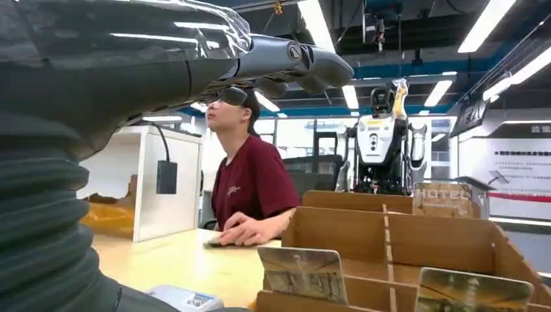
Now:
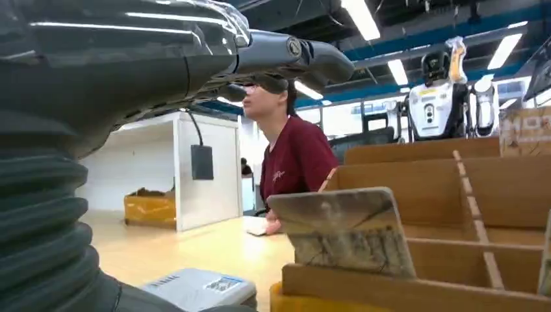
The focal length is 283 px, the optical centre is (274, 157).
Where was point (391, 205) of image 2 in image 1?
[338, 260]
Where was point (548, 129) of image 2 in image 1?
[441, 199]
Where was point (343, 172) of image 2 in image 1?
[301, 212]
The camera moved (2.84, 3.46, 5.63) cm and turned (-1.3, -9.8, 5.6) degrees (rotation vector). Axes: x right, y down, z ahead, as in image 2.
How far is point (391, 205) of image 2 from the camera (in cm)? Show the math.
Match in image 1: (338, 260)
Lens distortion: small
Without the rotation = (338, 260) rotated by (1.3, 9.8, -5.6) degrees = (401, 249)
Parallax in y = 249 − 205 = 44 px
Pixels from centre = 249 − 157 = 92 px
Depth = (focal length × move down − pixels from centre × move ahead) ÷ parallax = (283 × 3.46 − 92 × 5.63) ÷ 44 = (979.18 − 517.96) ÷ 44 = 461.22 ÷ 44 = 10.5 cm
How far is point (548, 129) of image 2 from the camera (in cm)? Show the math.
Match in image 1: (441, 199)
Lens distortion: small
Without the rotation = (441, 199) rotated by (1.3, 9.8, -5.6) degrees = (517, 176)
Parallax in y = 176 − 129 = 47 px
Pixels from centre = 176 − 157 = 19 px
Depth = (focal length × move down − pixels from centre × move ahead) ÷ parallax = (283 × 3.46 − 19 × 5.63) ÷ 47 = (979.18 − 106.97) ÷ 47 = 872.21 ÷ 47 = 18.6 cm
